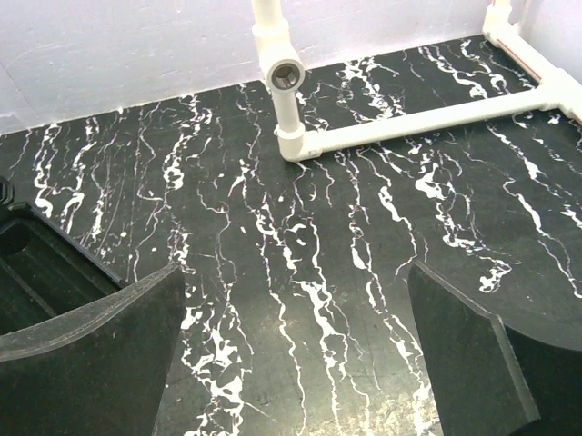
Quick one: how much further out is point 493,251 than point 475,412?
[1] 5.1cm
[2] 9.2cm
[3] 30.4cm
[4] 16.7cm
[3]
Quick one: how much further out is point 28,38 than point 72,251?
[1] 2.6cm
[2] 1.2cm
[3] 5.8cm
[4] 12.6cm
[4]
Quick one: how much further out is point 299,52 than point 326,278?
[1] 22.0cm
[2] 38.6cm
[1]
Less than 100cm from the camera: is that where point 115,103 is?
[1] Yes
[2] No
[1]
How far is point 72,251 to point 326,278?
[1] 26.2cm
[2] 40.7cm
[1]
